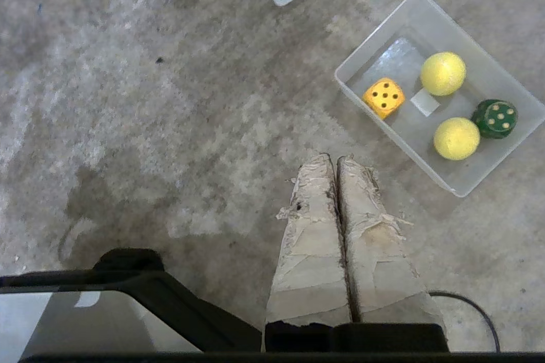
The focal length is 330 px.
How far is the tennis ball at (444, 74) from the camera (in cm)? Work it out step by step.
Real size: about 6.5 cm
Edge pixels: (427, 58), (458, 88)
Apparent size = sqrt((458 - 427)^2 + (88 - 58)^2) = 43 px
Distance from the camera = focal length * real size / apparent size = 330 * 6.5 / 43 = 49.9 cm
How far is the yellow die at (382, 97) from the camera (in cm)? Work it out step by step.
Real size: about 5.3 cm
Edge pixels: (372, 109), (396, 84)
Apparent size = sqrt((396 - 372)^2 + (109 - 84)^2) = 35 px
Distance from the camera = focal length * real size / apparent size = 330 * 5.3 / 35 = 50.0 cm
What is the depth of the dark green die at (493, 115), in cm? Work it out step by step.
Real size: about 5.7 cm
Edge pixels: (491, 138), (496, 99)
Apparent size = sqrt((496 - 491)^2 + (138 - 99)^2) = 39 px
Distance from the camera = focal length * real size / apparent size = 330 * 5.7 / 39 = 48.2 cm
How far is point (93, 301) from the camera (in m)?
0.342
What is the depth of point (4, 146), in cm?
60.9
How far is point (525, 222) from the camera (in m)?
0.542
